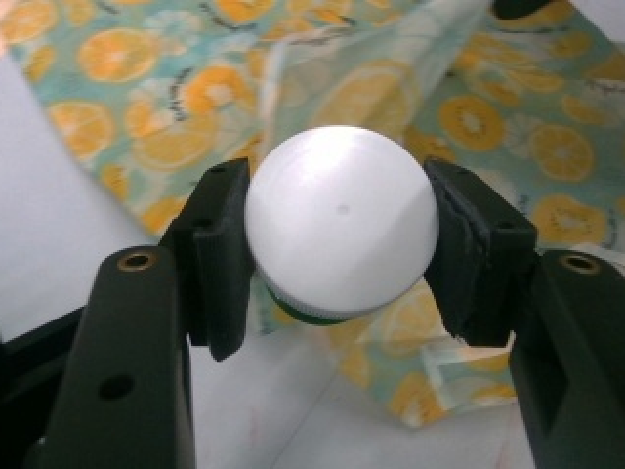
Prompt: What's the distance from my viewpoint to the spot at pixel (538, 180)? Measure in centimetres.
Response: 28.8 centimetres.

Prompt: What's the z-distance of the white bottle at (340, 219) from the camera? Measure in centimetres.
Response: 8.8 centimetres.

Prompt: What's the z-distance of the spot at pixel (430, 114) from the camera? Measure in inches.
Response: 11.9 inches.

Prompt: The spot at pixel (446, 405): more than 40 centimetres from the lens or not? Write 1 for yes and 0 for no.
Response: 0

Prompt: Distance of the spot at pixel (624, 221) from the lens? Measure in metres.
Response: 0.275 metres.

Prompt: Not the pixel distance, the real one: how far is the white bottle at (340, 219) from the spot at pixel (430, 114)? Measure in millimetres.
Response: 242 millimetres.

